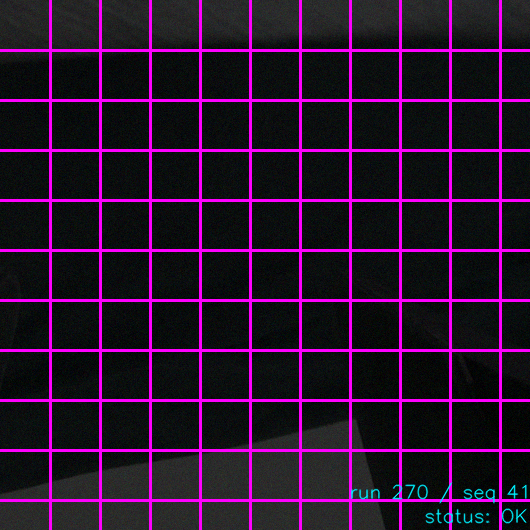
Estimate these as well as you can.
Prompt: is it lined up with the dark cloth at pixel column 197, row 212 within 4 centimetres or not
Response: no

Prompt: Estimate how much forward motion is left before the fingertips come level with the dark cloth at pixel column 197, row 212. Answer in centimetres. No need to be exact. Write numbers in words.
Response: eight centimetres

